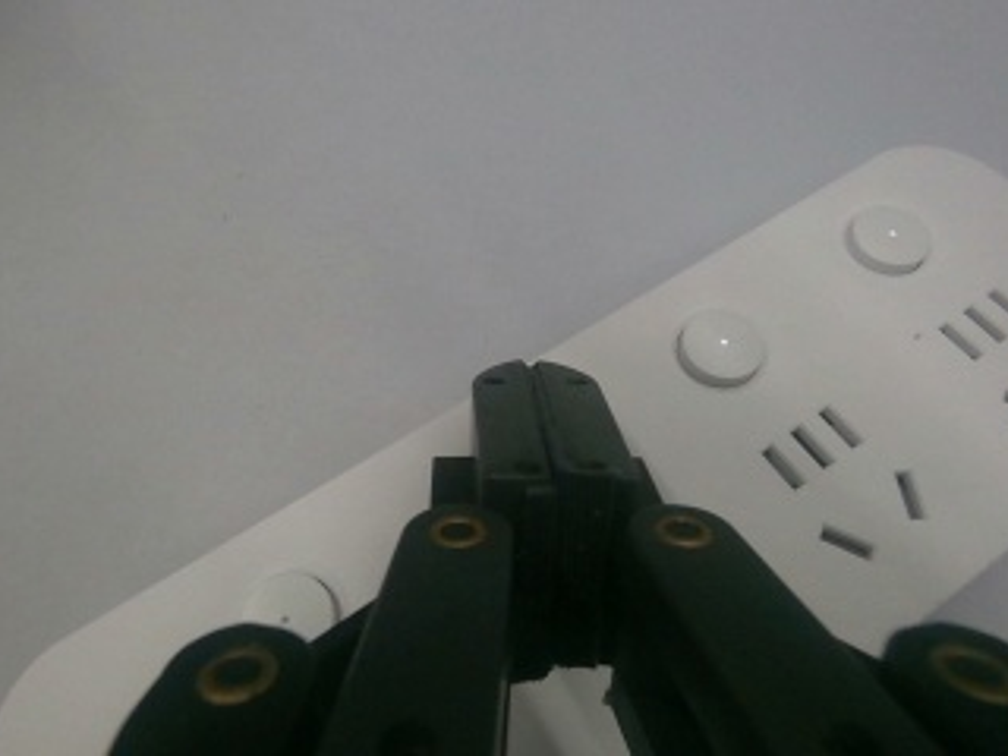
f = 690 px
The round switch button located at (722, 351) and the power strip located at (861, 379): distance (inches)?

approx 0.9 inches

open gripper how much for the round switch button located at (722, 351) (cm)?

roughly 1.4 centimetres

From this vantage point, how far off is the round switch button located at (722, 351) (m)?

Depth: 0.117 metres.

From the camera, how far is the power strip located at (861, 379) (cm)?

Depth: 11.5 centimetres.

